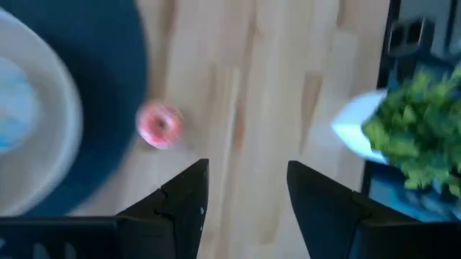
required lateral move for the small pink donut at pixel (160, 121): left
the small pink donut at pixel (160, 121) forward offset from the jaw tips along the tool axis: 14.8 centimetres
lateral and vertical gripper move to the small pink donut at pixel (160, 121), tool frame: 8.9 centimetres to the left, 2.2 centimetres down
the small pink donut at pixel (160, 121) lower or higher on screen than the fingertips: higher
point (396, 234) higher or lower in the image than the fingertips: lower
